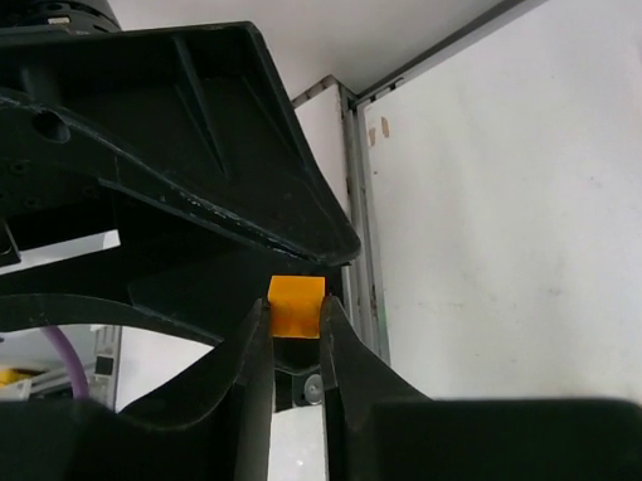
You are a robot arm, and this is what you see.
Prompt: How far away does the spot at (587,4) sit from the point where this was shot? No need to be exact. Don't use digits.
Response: forty-five centimetres

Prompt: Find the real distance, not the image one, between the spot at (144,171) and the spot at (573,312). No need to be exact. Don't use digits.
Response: thirty-six centimetres

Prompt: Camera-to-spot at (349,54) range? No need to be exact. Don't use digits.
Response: sixty-five centimetres

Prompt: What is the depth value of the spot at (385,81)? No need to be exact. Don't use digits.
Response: sixty-six centimetres

